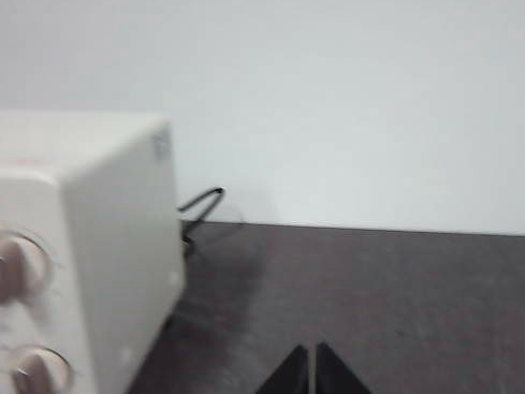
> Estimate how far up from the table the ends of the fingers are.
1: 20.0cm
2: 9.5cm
1
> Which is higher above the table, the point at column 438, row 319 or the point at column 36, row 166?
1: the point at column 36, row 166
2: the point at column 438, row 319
1
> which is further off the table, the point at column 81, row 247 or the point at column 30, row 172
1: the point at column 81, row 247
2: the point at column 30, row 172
2
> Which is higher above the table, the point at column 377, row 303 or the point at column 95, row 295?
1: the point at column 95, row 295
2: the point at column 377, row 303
1
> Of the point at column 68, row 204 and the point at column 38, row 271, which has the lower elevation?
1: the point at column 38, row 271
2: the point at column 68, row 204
1
